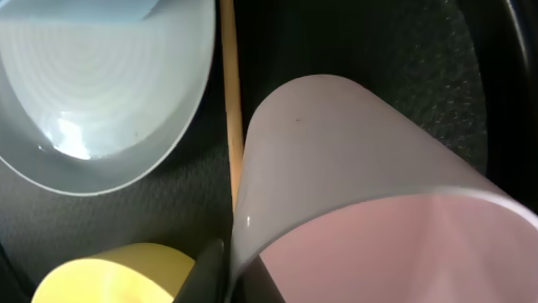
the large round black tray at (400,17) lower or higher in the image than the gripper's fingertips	higher
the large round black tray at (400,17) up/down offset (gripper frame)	6 cm up
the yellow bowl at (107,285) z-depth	19 cm
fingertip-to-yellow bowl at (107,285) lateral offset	7 cm to the left
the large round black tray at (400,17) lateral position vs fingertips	7 cm to the right
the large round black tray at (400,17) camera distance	15 cm
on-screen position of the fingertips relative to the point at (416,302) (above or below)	above
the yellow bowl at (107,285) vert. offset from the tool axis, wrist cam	8 cm down
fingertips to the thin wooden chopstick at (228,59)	10 cm
